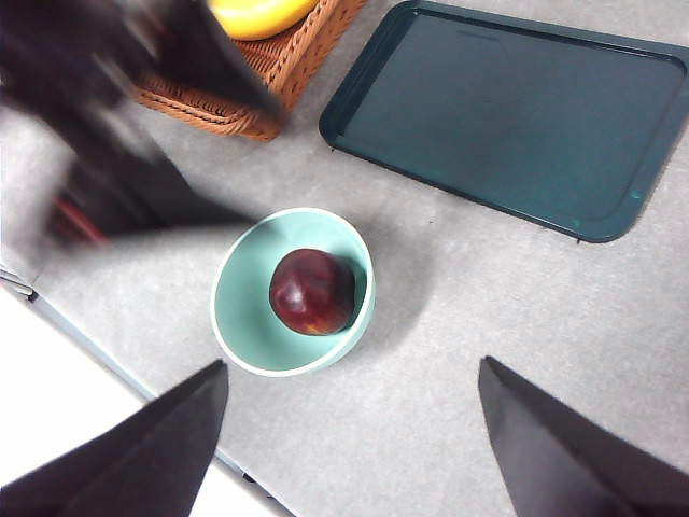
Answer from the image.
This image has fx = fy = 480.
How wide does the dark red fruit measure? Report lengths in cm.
5.7 cm.
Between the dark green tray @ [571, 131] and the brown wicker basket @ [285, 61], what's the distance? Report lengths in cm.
22.8 cm.
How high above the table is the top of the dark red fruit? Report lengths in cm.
6.7 cm.
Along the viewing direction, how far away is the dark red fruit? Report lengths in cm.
31.2 cm.
